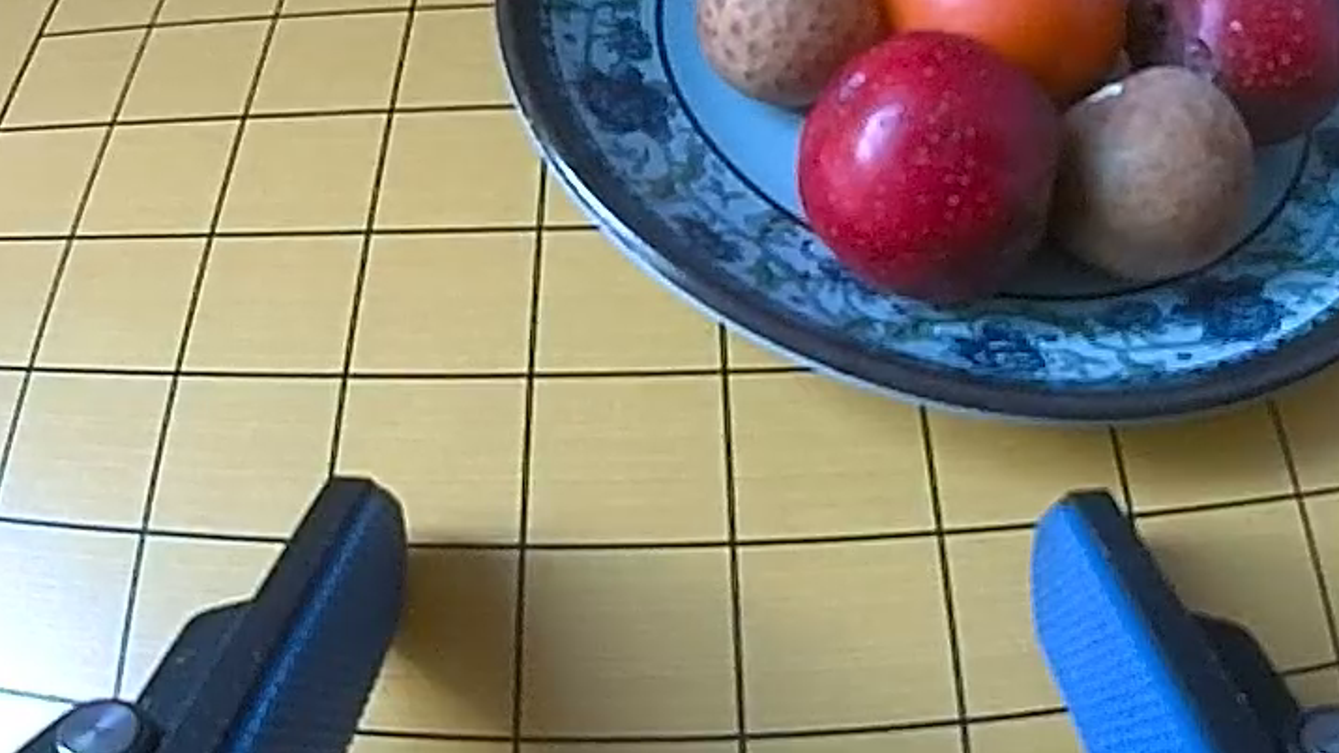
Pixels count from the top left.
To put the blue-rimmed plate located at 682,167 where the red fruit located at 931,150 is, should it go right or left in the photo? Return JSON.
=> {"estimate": "right"}
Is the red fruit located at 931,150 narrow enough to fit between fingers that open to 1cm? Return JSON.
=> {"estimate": false}
